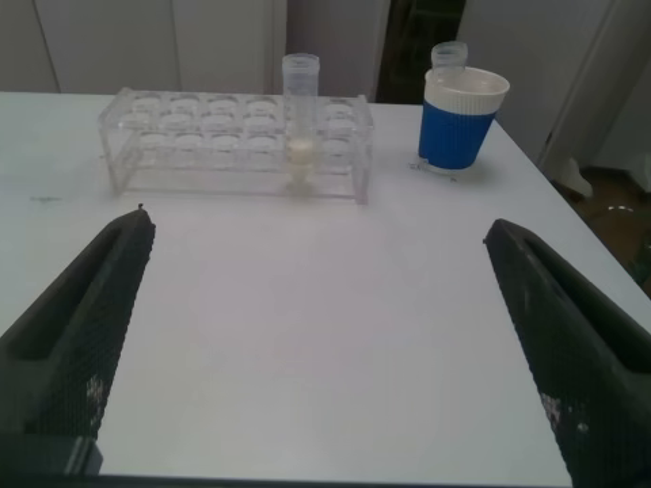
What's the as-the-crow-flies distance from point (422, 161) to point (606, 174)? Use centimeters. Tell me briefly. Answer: It's about 182.7 centimeters.
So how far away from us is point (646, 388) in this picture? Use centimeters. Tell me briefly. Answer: 7.6 centimeters, roughly.
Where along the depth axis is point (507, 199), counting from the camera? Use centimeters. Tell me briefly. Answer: About 44.1 centimeters.
